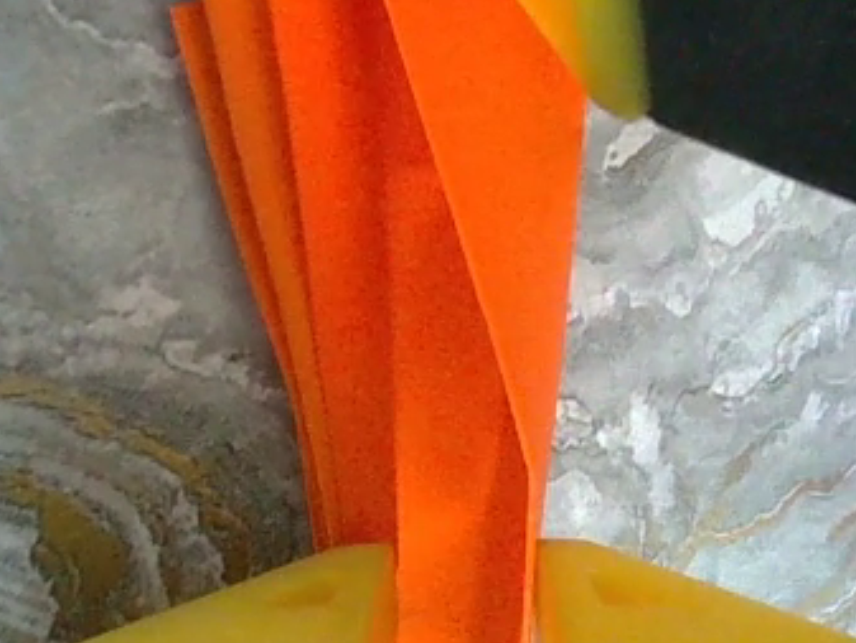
[request] Estimate depth: the creased orange sheet near (392,118). Use cm. A rough figure will do. Digits only.
[reply] 9
[request] Which way and how far, horizontally and vertically, to line the fingers up with the creased orange sheet near (392,118) (cm)? A rough figure will do. Digits only. Use signs: + is right and up.
[reply] [-1, 4]
